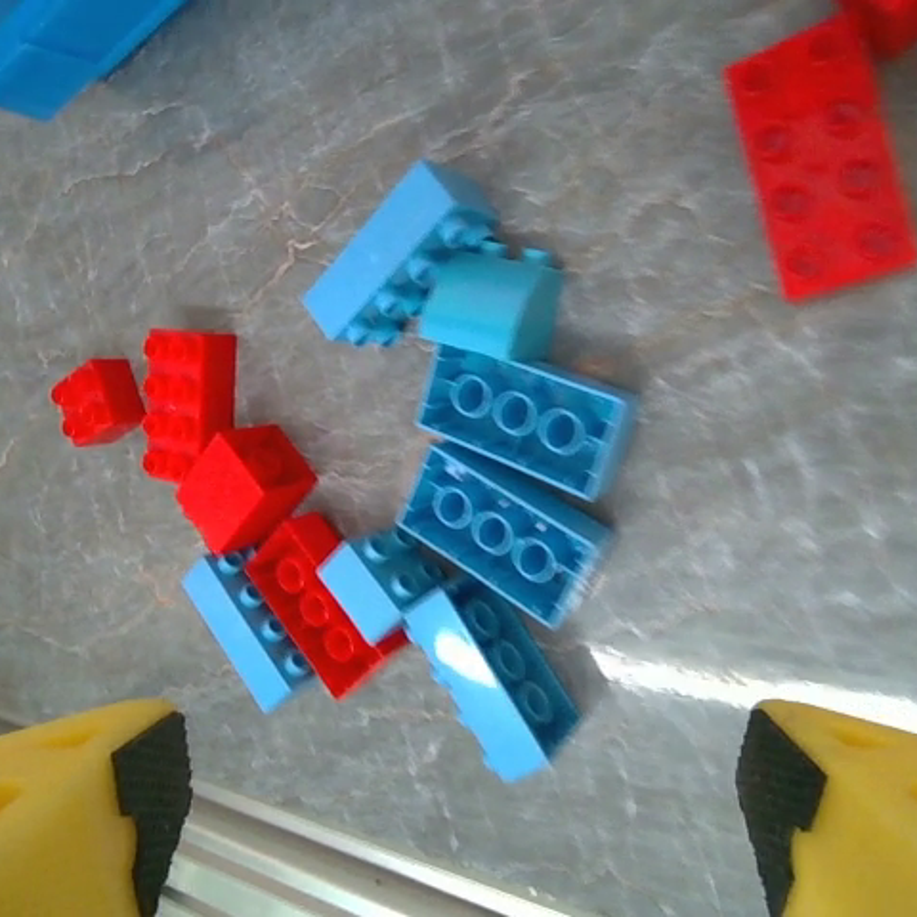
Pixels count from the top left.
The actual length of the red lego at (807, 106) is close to 6.3 cm.
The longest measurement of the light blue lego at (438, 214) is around 6.7 cm.
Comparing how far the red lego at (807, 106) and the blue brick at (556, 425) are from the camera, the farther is the blue brick.
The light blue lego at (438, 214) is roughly 2.8 cm across.
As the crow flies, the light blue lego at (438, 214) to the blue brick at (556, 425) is 7.3 cm.
